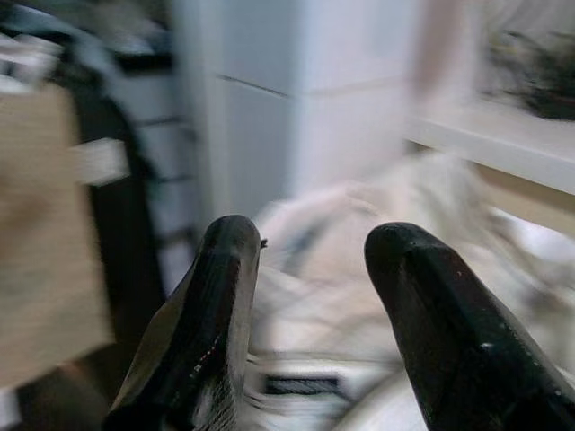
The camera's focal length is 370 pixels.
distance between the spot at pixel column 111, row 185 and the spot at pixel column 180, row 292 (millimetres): 416
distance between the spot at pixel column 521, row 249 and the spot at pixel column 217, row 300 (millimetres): 371
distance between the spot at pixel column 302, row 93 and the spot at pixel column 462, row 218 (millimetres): 205
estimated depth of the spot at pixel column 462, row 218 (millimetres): 365
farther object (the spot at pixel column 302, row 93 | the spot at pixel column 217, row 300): spot at pixel column 302, row 93
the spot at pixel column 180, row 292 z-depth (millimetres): 67
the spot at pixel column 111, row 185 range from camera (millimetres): 434
